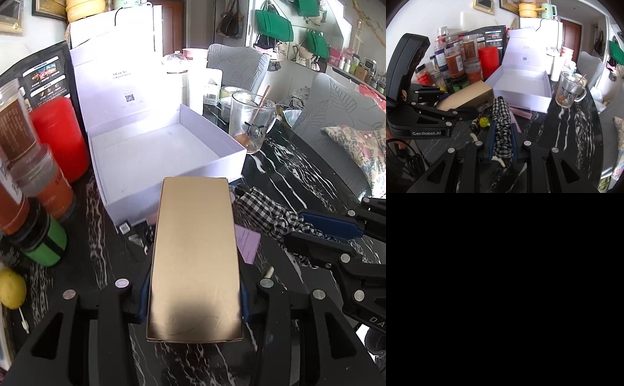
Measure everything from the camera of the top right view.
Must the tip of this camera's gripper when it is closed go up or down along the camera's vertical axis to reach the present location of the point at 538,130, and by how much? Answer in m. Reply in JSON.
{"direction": "down", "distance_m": 0.042}

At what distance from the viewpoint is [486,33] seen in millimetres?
390

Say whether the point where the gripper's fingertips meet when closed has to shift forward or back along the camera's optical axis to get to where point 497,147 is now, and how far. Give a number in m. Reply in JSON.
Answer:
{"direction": "back", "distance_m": 0.032}

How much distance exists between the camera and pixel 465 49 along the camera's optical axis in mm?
303

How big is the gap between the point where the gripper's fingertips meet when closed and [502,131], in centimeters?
2.0

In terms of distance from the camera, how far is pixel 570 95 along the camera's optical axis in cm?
23.2

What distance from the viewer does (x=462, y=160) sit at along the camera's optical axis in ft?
0.197

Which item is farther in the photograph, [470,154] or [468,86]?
[468,86]

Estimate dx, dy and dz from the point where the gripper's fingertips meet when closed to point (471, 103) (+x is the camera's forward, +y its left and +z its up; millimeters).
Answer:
(8, 50, 34)

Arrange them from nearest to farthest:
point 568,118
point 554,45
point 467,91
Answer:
1. point 467,91
2. point 568,118
3. point 554,45

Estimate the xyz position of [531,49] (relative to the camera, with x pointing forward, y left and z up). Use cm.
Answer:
(41.9, -15.4, 28.1)

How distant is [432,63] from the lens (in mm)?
305

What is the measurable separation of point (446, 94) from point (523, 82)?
32.8 cm

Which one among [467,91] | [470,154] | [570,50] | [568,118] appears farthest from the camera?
[570,50]

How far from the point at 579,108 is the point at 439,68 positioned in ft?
1.923

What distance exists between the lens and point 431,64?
0.314 metres

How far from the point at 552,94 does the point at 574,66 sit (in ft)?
0.875

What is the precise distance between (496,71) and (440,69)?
246 millimetres

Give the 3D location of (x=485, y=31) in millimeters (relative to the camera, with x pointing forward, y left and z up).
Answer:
(385, 94, 379)

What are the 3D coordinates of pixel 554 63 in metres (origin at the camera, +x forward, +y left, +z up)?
(0.371, -0.253, 0.186)

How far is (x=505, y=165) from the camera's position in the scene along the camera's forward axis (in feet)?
0.532

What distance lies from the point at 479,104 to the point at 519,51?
41.4 centimetres

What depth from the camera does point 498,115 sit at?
0.131 m

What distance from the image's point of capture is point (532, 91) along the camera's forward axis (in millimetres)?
351

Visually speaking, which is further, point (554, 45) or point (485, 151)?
point (554, 45)

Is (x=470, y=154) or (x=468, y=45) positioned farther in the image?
(x=468, y=45)

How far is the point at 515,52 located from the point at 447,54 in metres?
0.338
